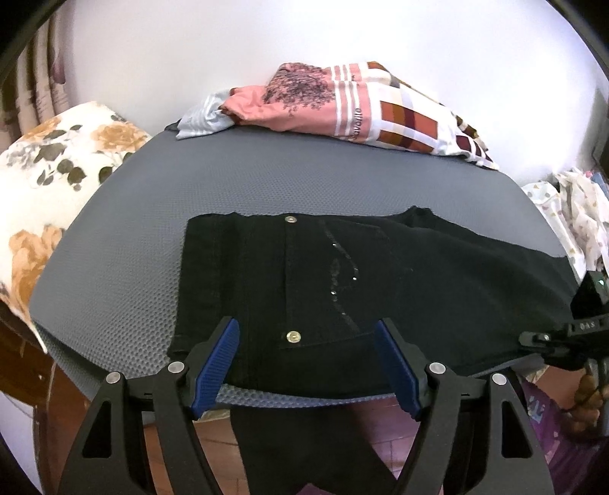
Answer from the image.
how far away is the black pants located at x=342, y=289 from the camera in this shot
The scene depth at the black pants located at x=342, y=289 is 8.1 inches.
Depth order question: does the patterned pink cloth located at x=342, y=107 come after the grey textured worktop located at x=266, y=179 going away from the camera?
Yes
i need the depth for the surface at x=238, y=145
The surface at x=238, y=145 has a depth from the camera of 17.5 inches.
Estimate depth: the surface at x=302, y=112.
Seen from the camera, the surface at x=302, y=112 lies at a depth of 17.0 inches.
between the surface at x=192, y=201 and the surface at x=161, y=114 which is further from camera
Of the surface at x=192, y=201 and the surface at x=161, y=114, the more remote from the camera is the surface at x=161, y=114.
Check: the surface at x=209, y=208 nearer than 20 inches to camera?
Yes
How far away does the surface at x=494, y=294 sit from the point where this was shot?
Measured from the camera, the surface at x=494, y=294 is 8.4 inches away.
What's the camera's distance to the surface at x=271, y=221?
From where the picture was taken, the surface at x=271, y=221 is about 9.0 inches away.
